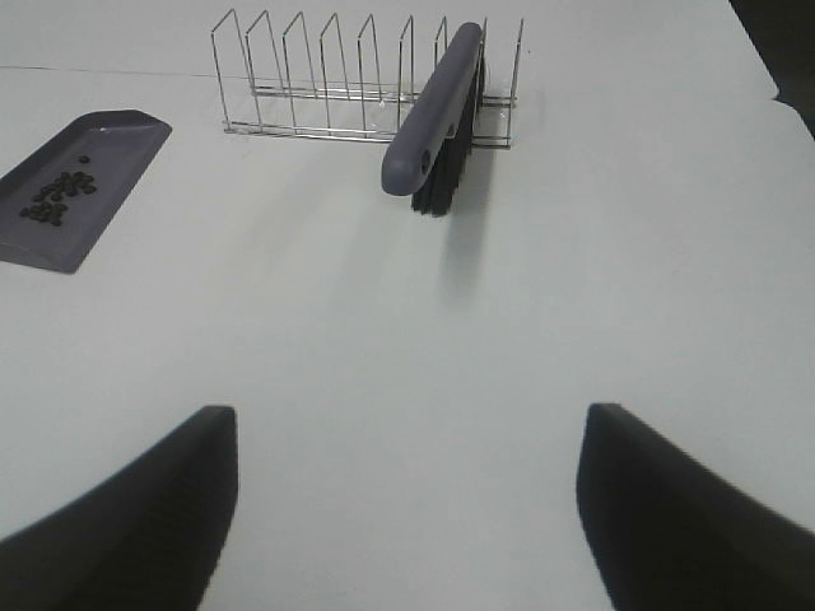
Getting the TCP in line with the brush at 433,115 takes 2.6 cm right and 2.2 cm up.
Depth-wise, along the approach, the brush at 433,115 lies in front of the fingers by 37.3 cm.
